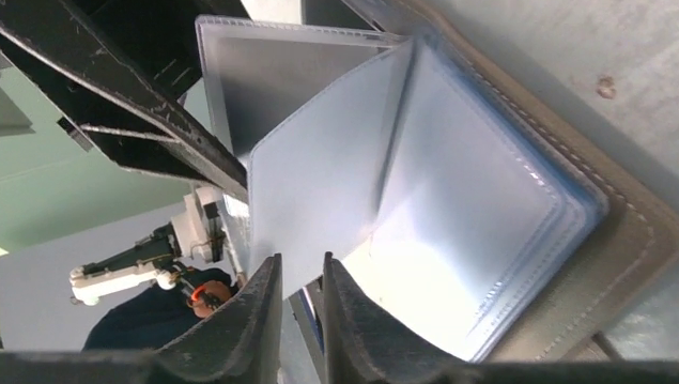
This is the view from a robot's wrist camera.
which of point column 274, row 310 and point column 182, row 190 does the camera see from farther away point column 182, row 190
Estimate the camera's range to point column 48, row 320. 186.4 centimetres
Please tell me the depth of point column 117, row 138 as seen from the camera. 17.9 centimetres
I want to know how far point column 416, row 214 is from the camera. 16.0 centimetres
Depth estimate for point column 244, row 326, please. 8.7 centimetres
